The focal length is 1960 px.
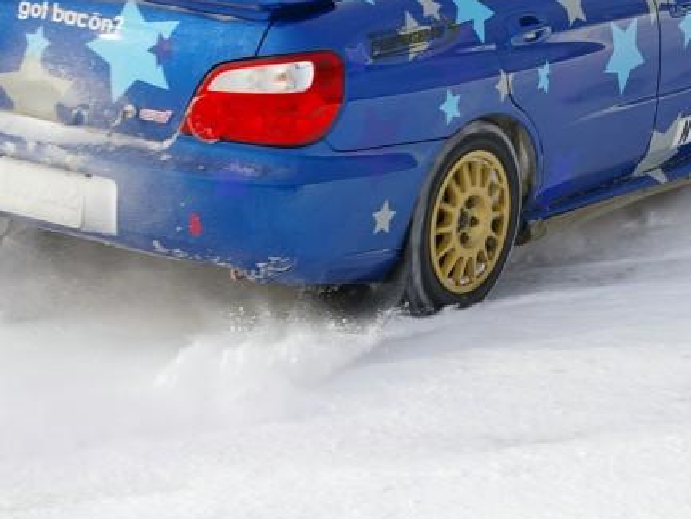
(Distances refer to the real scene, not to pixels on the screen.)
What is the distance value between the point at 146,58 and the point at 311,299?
3.48ft

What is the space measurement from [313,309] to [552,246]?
1.26 m

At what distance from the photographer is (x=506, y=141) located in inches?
231

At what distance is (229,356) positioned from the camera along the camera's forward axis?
5275mm

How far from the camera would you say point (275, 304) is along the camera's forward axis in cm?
594

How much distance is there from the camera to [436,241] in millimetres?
5765

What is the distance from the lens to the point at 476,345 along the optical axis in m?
5.51

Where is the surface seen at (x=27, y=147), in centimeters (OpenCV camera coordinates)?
(-88, -31, 544)

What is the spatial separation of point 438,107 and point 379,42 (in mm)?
305

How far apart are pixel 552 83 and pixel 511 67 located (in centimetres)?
22

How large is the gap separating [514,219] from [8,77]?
1.61 m

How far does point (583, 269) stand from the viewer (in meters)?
6.53

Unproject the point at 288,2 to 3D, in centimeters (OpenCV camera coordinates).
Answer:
(-15, -67, 513)

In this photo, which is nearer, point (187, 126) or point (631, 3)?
point (187, 126)

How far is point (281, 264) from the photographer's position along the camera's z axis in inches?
210

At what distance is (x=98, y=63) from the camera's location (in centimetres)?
532

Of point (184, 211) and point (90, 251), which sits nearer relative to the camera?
point (184, 211)

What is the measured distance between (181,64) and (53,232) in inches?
39.0

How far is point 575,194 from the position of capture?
635cm

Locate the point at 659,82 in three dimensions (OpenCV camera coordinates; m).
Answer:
(1.04, -0.58, 6.44)

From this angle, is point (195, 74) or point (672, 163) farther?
point (672, 163)
